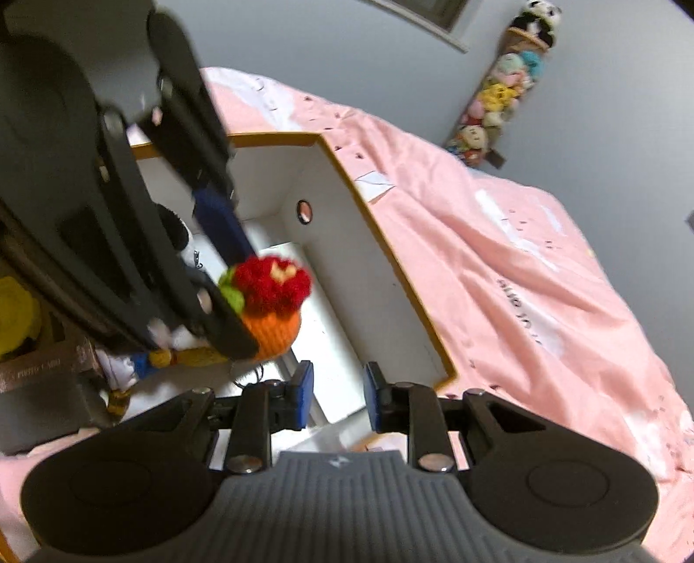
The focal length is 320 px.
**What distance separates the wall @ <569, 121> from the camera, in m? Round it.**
1.39 m

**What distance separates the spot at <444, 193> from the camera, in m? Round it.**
0.52 m

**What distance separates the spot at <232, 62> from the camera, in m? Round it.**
1.04 m

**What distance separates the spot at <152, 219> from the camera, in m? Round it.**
0.08 m

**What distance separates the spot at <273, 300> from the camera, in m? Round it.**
0.14 m

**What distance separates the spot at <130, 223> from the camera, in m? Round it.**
0.07 m

